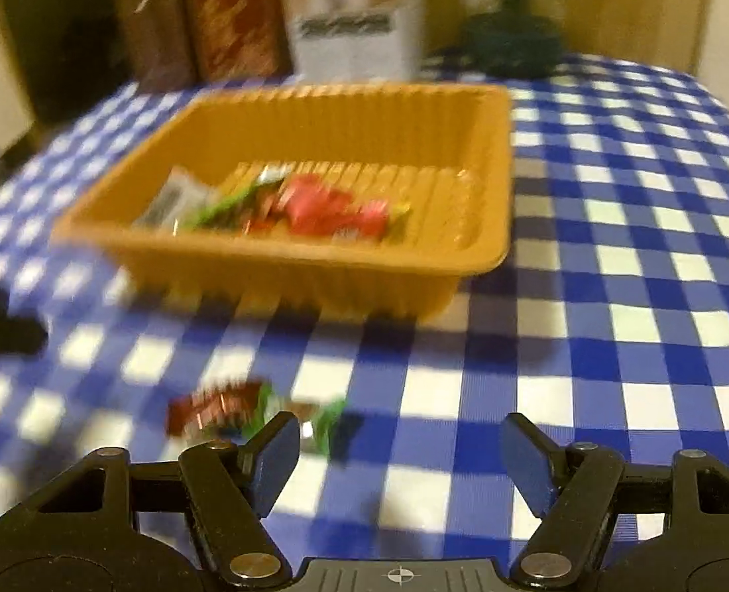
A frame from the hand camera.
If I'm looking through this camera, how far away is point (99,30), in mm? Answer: Roughly 719mm.
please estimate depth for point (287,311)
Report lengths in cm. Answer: Roughly 28.6cm.
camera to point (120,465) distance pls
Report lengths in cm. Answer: Roughly 7.8cm.
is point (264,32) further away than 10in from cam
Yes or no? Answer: Yes.
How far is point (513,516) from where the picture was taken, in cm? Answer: Roughly 18.3cm.
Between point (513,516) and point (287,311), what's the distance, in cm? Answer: Roughly 16.8cm.
